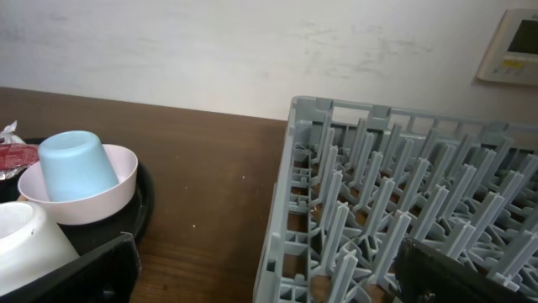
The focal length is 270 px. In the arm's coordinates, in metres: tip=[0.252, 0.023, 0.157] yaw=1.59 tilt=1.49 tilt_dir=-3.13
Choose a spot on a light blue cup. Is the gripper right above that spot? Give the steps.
Light blue cup: at (79, 175)
Where the gripper would land: below the picture
Offset right in the picture ≈ -0.190 m
Offset up in the picture ≈ 0.168 m
Picture right, in the arm's axes = (cos(yaw), sin(yaw)) = (cos(1.59), sin(1.59)) = (-0.019, 1.000)
Picture up, in the arm's axes = (-sin(yaw), cos(yaw)) = (-1.000, -0.019)
Move = offset right * picture right + offset up * picture up = -0.190 * (-0.019, 1.000) + 0.168 * (-1.000, -0.019) = (-0.164, -0.193) m
New position = tip + move = (0.252, 0.023) + (-0.164, -0.193) = (0.088, -0.170) m
Distance to move = sqrt((-0.164)^2 + (-0.193)^2) = 0.253 m
Lined up (within 0.02 m)? 0.253 >= 0.02, so no
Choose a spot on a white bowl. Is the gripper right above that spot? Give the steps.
White bowl: at (85, 210)
Where the gripper would land: below the picture
Offset right in the picture ≈ -0.178 m
Offset up in the picture ≈ 0.145 m
Picture right, in the arm's axes = (cos(yaw), sin(yaw)) = (cos(1.59), sin(1.59)) = (-0.019, 1.000)
Picture up, in the arm's axes = (-sin(yaw), cos(yaw)) = (-1.000, -0.019)
Move = offset right * picture right + offset up * picture up = -0.178 * (-0.019, 1.000) + 0.145 * (-1.000, -0.019) = (-0.142, -0.181) m
New position = tip + move = (0.252, 0.023) + (-0.142, -0.181) = (0.110, -0.158) m
Distance to move = sqrt((-0.142)^2 + (-0.181)^2) = 0.230 m
Lined up (within 0.02 m)? 0.230 >= 0.02, so no
